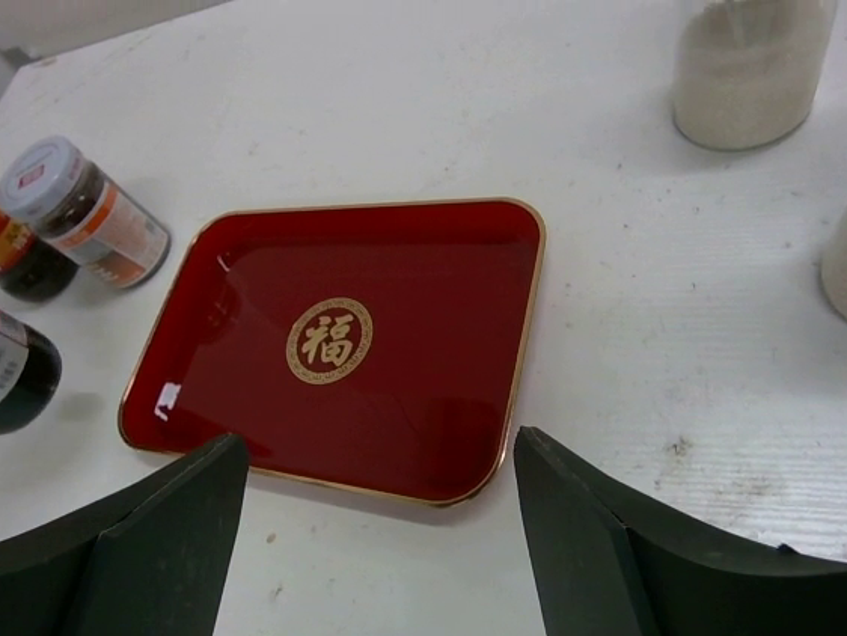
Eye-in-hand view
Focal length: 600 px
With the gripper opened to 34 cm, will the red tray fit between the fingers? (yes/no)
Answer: Yes
